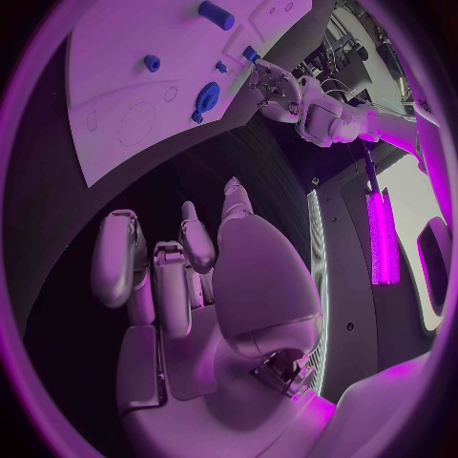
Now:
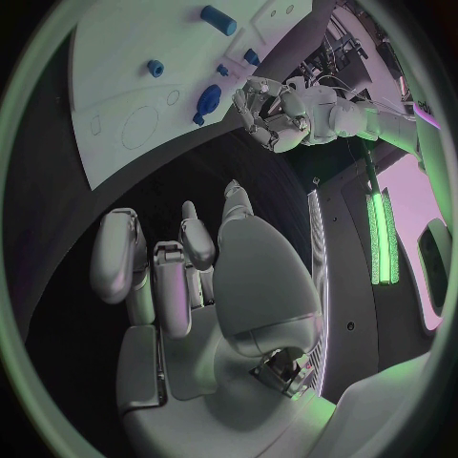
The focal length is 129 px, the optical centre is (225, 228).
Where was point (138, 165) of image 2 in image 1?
[136, 162]
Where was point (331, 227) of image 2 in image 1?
[331, 228]
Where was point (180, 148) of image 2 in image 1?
[179, 146]
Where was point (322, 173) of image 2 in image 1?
[322, 173]
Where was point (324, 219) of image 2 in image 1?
[324, 220]
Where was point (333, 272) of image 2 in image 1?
[332, 273]
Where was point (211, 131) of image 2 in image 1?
[210, 129]
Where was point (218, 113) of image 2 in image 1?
[217, 110]
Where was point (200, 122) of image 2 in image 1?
[199, 120]
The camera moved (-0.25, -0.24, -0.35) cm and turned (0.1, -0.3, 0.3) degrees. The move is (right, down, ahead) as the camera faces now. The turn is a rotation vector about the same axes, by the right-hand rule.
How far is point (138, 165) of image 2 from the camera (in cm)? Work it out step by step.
In image 1: (136, 162)
Lens distortion: too large to triangulate
Depth by eye ≈ 21.5 cm
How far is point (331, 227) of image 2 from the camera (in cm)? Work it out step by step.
In image 1: (331, 228)
Lens distortion: too large to triangulate
Depth by eye ≈ 156.2 cm
